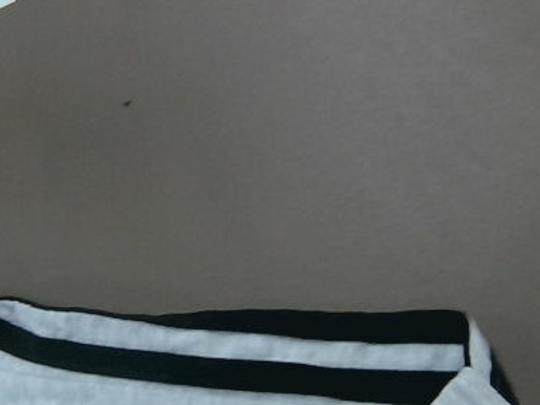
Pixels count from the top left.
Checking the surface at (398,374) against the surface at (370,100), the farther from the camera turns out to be the surface at (370,100).
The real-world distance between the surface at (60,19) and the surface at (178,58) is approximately 7 centimeters.
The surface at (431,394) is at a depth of 21 centimeters.
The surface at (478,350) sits 22 centimeters from the camera.
